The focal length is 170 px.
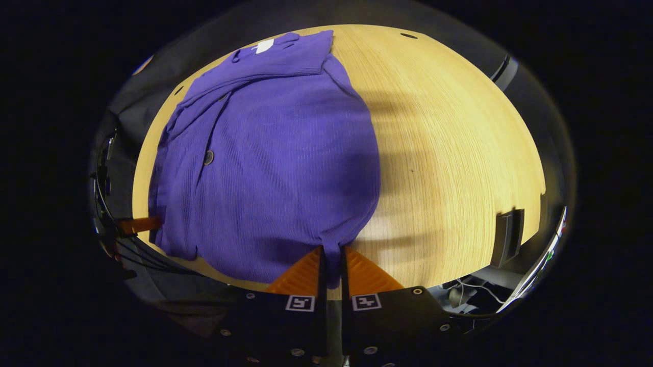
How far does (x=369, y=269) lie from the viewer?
0.097 m

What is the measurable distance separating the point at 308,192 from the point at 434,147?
142 mm

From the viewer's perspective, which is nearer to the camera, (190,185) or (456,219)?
(456,219)

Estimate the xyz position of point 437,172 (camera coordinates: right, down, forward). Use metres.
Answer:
(0.111, -0.018, 0.139)

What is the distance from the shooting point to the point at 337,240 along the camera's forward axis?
130 millimetres

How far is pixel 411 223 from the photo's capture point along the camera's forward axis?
0.132m

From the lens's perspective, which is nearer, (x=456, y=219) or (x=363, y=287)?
(x=363, y=287)

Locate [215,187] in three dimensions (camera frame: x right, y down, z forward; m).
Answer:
(-0.125, 0.000, 0.152)

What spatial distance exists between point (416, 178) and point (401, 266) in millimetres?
96

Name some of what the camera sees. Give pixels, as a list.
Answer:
- dark block [507,237]

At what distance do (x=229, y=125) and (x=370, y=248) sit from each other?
22.5 cm

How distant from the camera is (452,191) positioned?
0.133 m

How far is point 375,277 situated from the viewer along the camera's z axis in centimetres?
8.8

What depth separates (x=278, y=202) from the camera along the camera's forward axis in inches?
5.61

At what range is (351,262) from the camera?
108mm

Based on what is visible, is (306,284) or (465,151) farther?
(465,151)

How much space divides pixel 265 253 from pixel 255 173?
8.7cm

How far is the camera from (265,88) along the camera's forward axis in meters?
0.174
